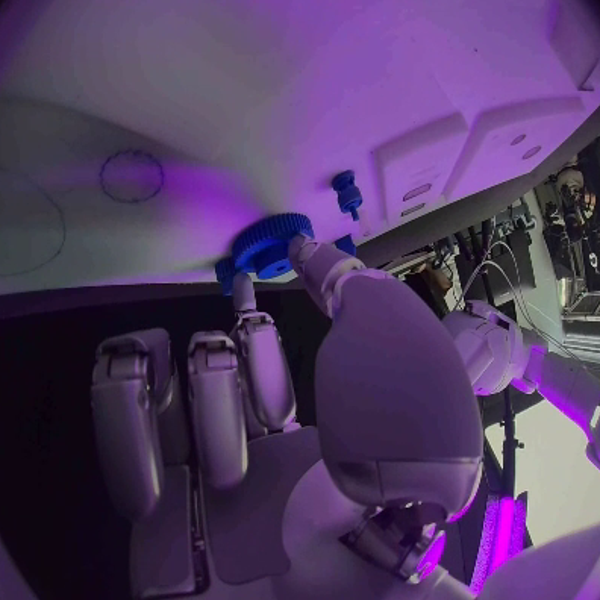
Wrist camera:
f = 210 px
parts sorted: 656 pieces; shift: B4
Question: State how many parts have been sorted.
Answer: 656 pieces have been sorted.

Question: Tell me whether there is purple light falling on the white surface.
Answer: Yes, there is.

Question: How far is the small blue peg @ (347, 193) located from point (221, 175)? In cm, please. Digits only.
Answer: 6.5

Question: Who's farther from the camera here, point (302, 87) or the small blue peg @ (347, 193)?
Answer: small blue peg @ (347, 193)

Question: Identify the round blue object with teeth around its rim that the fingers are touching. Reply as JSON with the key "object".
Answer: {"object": "gear"}

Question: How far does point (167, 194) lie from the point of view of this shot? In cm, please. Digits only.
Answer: 6.8

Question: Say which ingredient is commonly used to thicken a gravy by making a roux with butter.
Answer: Flour

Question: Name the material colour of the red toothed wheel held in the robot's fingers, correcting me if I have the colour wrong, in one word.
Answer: Blue

